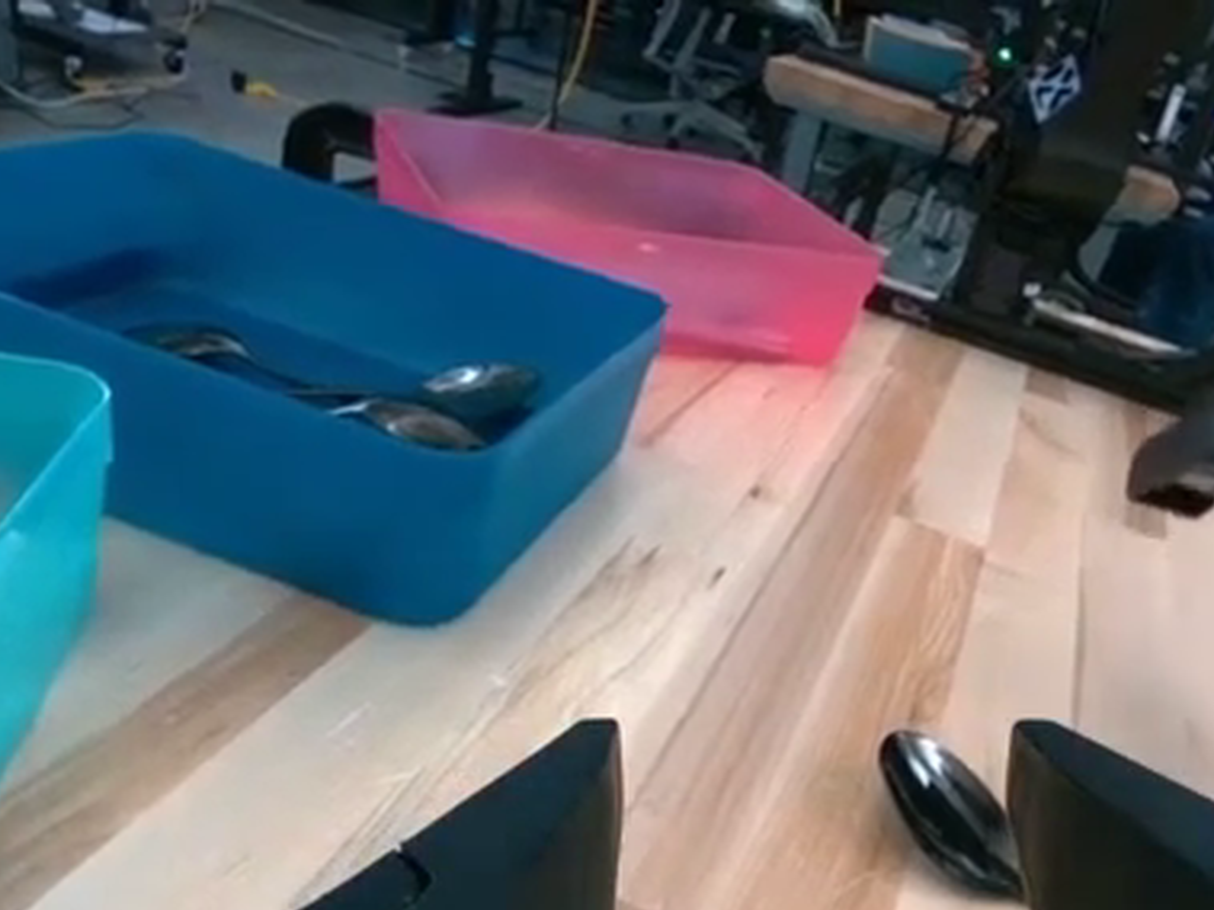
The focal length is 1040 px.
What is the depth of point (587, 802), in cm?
8.6
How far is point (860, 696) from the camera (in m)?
0.34
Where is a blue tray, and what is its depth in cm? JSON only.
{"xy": [17, 251], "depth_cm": 40.0}
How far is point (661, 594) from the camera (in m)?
0.37
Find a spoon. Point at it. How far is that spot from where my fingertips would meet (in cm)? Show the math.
Where the fingertips would meet: pixel (817, 768), depth ≈ 11.0 cm
Spoon: pixel (949, 805), depth ≈ 28.7 cm
Ahead = object depth - fingertip depth = 28.7 - 11.0 = 17.7 cm
Right of the fingertips ≈ 5.3 cm
Down from the fingertips ≈ 4.1 cm
Total distance = sqrt(ahead^2 + right^2 + down^2) = sqrt(17.7^2 + 5.3^2 + 4.1^2) = 18.9 cm
